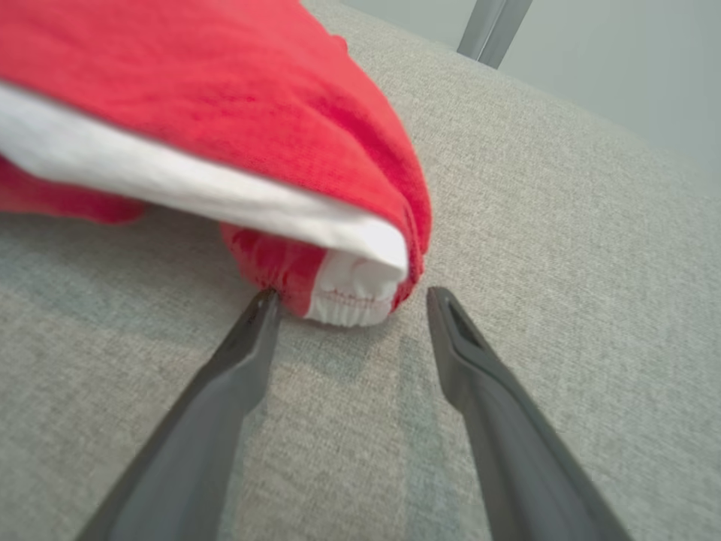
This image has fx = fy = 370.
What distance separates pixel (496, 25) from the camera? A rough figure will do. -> 55 cm
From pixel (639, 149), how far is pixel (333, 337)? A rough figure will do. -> 25 cm
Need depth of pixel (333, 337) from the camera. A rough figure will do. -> 11 cm
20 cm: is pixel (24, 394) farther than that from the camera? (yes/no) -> No
